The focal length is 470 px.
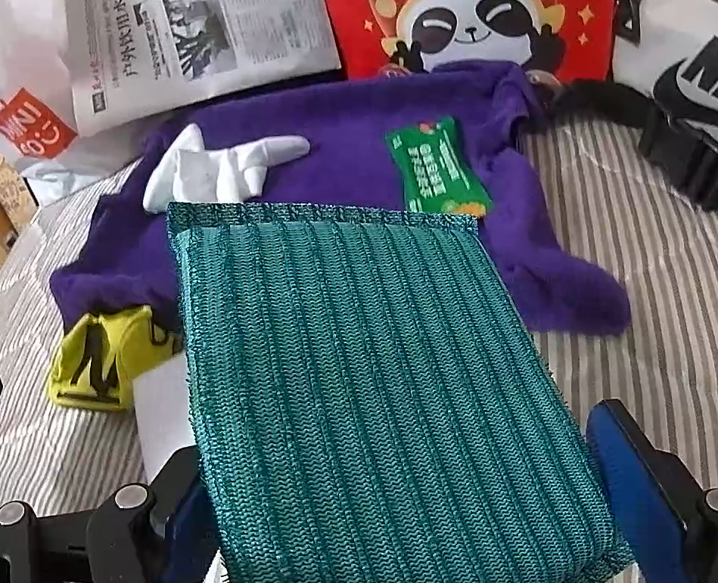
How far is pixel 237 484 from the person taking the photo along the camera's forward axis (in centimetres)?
8.2

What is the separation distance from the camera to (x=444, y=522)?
3.30 inches

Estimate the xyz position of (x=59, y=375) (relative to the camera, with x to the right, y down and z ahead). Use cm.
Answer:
(-21.8, 6.0, 28.1)

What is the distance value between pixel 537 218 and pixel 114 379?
26.5 centimetres

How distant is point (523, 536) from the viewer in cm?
8.3

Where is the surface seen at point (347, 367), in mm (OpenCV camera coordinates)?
(-3, 16, 100)

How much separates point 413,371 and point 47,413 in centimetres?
32.8

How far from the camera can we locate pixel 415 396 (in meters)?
0.099

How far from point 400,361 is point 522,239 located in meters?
0.142

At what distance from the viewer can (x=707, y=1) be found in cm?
19.5

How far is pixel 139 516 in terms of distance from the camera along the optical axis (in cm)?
7.1

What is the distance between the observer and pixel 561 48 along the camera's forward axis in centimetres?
30.0

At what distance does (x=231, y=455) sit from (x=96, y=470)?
9.37 inches

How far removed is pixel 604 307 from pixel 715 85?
17.7 cm

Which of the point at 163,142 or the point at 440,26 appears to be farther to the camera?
the point at 163,142

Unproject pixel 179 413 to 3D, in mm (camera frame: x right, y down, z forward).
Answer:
(-92, 61, 219)

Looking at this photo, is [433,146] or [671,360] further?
[433,146]

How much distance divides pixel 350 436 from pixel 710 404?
193 mm

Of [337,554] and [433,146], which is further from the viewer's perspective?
[433,146]

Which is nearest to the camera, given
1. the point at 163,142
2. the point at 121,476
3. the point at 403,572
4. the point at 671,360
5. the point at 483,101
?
the point at 403,572

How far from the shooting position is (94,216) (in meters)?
0.349

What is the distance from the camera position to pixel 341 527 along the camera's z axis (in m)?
0.081

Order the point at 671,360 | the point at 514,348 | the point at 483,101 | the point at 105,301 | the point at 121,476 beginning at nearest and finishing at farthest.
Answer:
the point at 514,348 < the point at 671,360 < the point at 121,476 < the point at 105,301 < the point at 483,101
